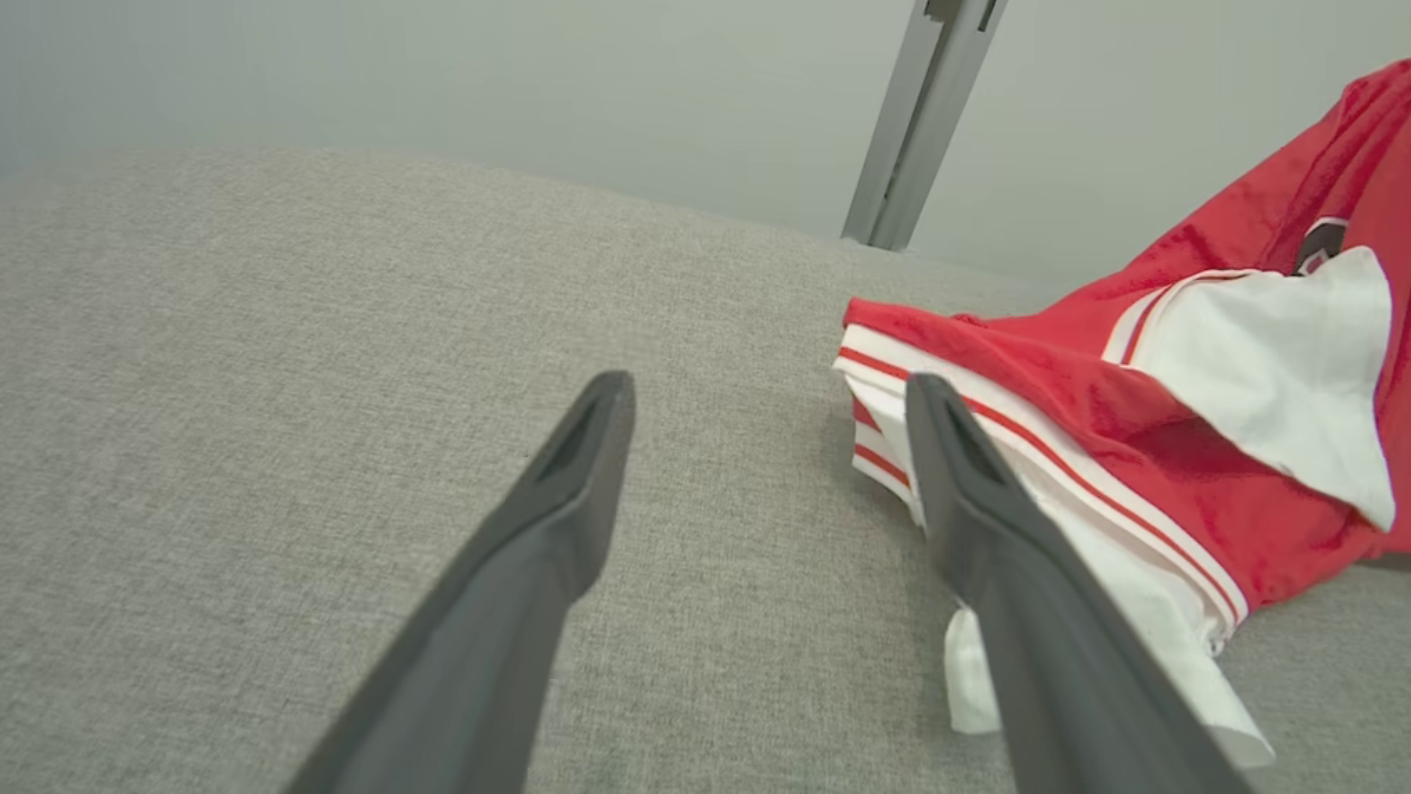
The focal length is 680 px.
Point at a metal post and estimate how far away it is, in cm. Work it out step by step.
Position in the image: (942, 60)
Opposite edges: (903, 40), (979, 71)
Size in pixels = sqrt((979 - 903)^2 + (71 - 40)^2) = 82 px
Physical size ≈ 7.8 cm
Distance = focal length * physical size / size in pixels = 680 * 7.8 / 82 = 64.7 cm
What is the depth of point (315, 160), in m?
0.37
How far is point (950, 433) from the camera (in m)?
0.09
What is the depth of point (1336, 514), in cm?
24.2
